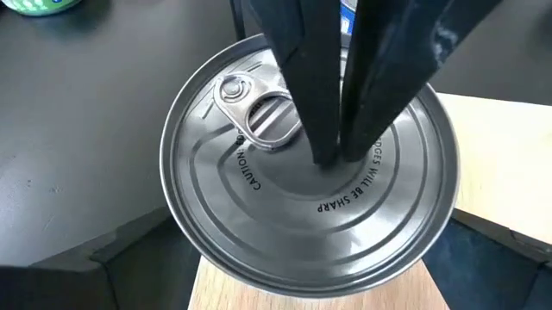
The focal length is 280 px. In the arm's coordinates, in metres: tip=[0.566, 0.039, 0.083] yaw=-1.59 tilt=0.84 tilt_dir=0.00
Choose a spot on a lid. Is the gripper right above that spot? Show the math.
Lid: pixel (346, 186)
Going straight down, the gripper lands at: (304, 206)
Offset right in the image: about 0.011 m
Offset up in the image: about -0.003 m
Image right, in the arm's axes = (cos(yaw), sin(yaw)) = (cos(-1.59), sin(-1.59)) = (-0.019, -1.000)
Image up, in the arm's axes = (-sin(yaw), cos(yaw)) = (1.000, -0.019)
Move = offset right * image right + offset up * image up = 0.011 * (-0.019, -1.000) + (-0.003) * (1.000, -0.019) = (-0.003, -0.011) m
New position = tip + move = (0.566, 0.039) + (-0.003, -0.011) = (0.563, 0.028) m
Distance to move = sqrt((-0.003)^2 + (-0.011)^2) = 0.011 m
Lined up (within 0.02 m)? 0.011 < 0.02, so yes
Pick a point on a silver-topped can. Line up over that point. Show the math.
Silver-topped can: pixel (258, 214)
Going straight down, the gripper lands at: (304, 206)
Offset right in the image: about -0.016 m
Offset up in the image: about -0.010 m
Image right, in the arm's axes = (cos(yaw), sin(yaw)) = (cos(-1.59), sin(-1.59)) = (-0.019, -1.000)
Image up, in the arm's axes = (-sin(yaw), cos(yaw)) = (1.000, -0.019)
Move = offset right * image right + offset up * image up = -0.016 * (-0.019, -1.000) + (-0.010) * (1.000, -0.019) = (-0.010, 0.016) m
New position = tip + move = (0.566, 0.039) + (-0.010, 0.016) = (0.556, 0.055) m
Distance to move = sqrt((-0.010)^2 + 0.016^2) = 0.019 m
Lined up before moving (within 0.02 m)? 0.019 < 0.02, so yes
